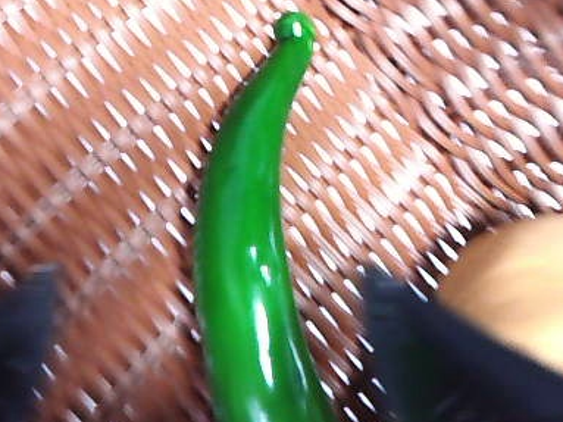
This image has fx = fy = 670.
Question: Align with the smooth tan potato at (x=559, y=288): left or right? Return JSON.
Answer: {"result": "right"}

